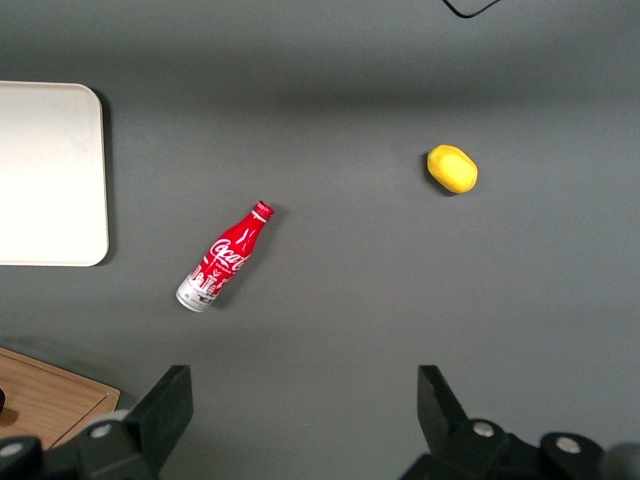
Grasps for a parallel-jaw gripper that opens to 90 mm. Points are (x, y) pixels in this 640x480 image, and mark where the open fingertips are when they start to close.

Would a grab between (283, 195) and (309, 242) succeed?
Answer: No

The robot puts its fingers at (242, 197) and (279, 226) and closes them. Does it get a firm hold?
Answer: No

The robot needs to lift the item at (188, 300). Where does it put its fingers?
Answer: [[208, 240], [246, 271]]

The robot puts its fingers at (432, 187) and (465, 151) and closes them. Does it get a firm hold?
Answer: Yes

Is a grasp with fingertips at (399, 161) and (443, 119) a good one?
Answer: No

